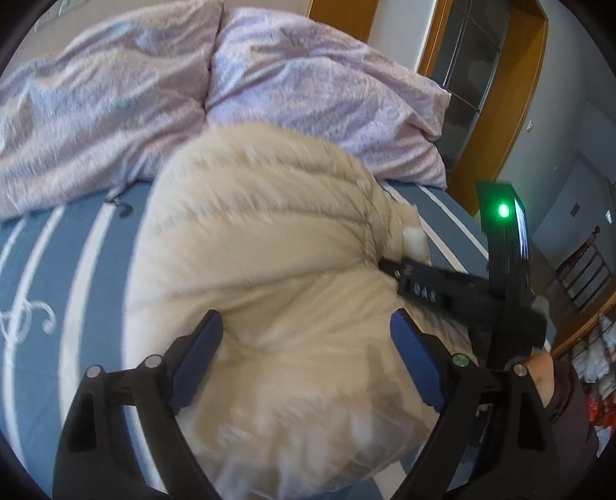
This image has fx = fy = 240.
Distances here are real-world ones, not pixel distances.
the spot at (201, 356) / the spot at (455, 368) distance	9.9 cm.
viewer distance to the spot at (455, 368)	6.4 cm.
depth reading for the spot at (209, 160)	15.5 cm.
